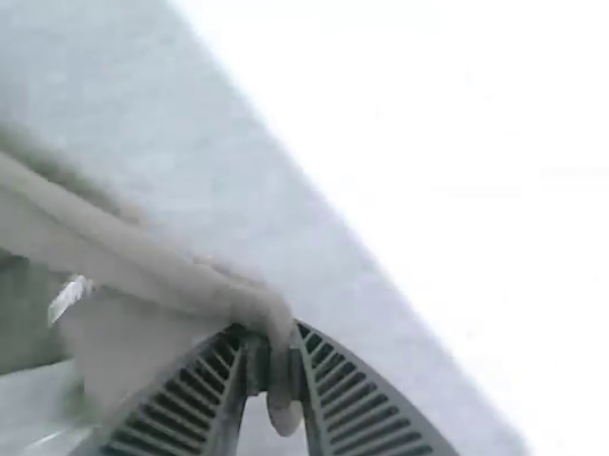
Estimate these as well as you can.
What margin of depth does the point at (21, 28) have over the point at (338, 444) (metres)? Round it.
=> 0.28 m
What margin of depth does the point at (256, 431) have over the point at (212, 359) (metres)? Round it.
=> 0.29 m
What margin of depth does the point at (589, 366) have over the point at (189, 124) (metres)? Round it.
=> 0.09 m
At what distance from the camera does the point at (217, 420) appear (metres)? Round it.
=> 0.09 m
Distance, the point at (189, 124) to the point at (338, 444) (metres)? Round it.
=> 0.38 m
